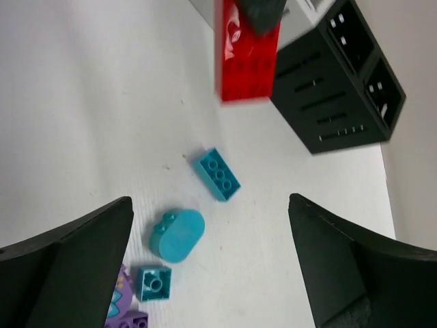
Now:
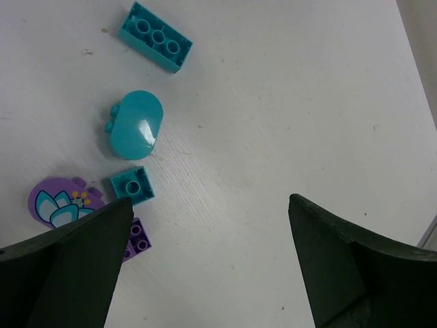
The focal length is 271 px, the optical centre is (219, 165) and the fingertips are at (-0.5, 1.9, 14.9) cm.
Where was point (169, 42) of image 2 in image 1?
[225, 181]
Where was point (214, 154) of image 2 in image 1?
[223, 275]
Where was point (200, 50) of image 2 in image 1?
[242, 190]
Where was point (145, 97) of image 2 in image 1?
[196, 216]
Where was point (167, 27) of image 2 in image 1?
[228, 170]
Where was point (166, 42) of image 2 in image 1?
[224, 180]
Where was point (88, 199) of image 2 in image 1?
[122, 283]
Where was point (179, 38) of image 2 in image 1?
[233, 180]
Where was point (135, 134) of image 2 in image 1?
[178, 243]
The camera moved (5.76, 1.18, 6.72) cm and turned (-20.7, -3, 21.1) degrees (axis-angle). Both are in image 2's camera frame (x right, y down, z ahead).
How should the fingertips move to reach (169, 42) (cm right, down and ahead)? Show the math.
In image 1: (225, 181)
Lens distortion: small
Corrected for the turn = (225, 181) rotated by (20.7, 3, -21.1) degrees = (227, 76)
Disparity in x = 227 − 169 = 58 px
Pixels from centre = 227 − 219 = 8 px
Depth = (focal length × move right − pixels from centre × move ahead) / disparity = (271 × 5.76 − 8 × 6.72) / 58 = (1560.96 − 53.76) / 58 = 1507.2 / 58 = 26.0 cm
Right of the camera ≈ -4.9 cm
Down from the camera ≈ -12.0 cm
From the fingertips = (right, down, depth) − fingertips = (-4.9, -12.0, 26.0) − (-0.5, 1.9, 14.9) = (-4.4, -13.9, 11.1) cm
Is that point where the fingertips would close? no
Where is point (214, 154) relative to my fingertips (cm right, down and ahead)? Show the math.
In image 1: (223, 275)
Lens distortion: small
Corrected for the turn = (223, 275) rotated by (20.7, 3, -21.1) degrees = (256, 163)
Disparity in x = 256 − 214 = 42 px
Pixels from centre = 256 − 219 = 37 px
Depth = (focal length × move right − pixels from centre × move ahead) / disparity = (271 × 5.76 − 37 × 6.72) / 42 = (1560.96 − 248.64) / 42 = 1312.32 / 42 = 31.2 cm
Right of the camera ≈ -0.7 cm
Down from the camera ≈ -1.4 cm
From the fingertips = (right, down, depth) − fingertips = (-0.7, -1.4, 31.2) − (-0.5, 1.9, 14.9) = (-0.2, -3.3, 16.3) cm
Is that point where the fingertips would close? no
